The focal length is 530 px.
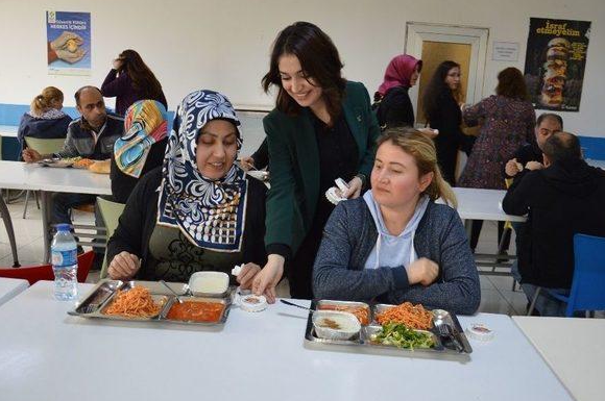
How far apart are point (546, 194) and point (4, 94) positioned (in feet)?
21.5

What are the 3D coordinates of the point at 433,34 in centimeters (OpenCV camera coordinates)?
(159, -201, 638)

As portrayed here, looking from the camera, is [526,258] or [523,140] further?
[523,140]

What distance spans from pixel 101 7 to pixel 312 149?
5.48 metres

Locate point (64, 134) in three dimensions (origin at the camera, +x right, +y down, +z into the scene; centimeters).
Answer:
(-228, -63, 512)

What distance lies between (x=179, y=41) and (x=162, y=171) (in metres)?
4.87

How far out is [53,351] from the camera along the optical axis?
133 cm

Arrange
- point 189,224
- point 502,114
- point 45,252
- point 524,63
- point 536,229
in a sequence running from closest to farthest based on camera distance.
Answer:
point 189,224 → point 536,229 → point 45,252 → point 502,114 → point 524,63

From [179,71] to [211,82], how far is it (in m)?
0.41

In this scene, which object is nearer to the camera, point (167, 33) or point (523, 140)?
point (523, 140)

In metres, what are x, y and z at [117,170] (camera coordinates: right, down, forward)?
(-1.02, -0.17, 2.93)

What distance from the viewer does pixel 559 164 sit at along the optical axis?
9.05ft

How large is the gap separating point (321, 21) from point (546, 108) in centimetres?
297

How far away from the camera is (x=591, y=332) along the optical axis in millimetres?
1600

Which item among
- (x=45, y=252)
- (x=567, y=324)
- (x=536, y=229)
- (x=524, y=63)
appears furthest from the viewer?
(x=524, y=63)

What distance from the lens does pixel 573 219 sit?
272 cm

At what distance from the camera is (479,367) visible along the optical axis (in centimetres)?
135

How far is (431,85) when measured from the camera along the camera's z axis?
16.8 ft

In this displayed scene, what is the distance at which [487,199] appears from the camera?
11.9ft

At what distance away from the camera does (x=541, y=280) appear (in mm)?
2811

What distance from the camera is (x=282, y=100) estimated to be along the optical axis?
6.81 ft

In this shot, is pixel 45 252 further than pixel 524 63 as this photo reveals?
No

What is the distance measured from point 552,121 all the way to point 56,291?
325 cm
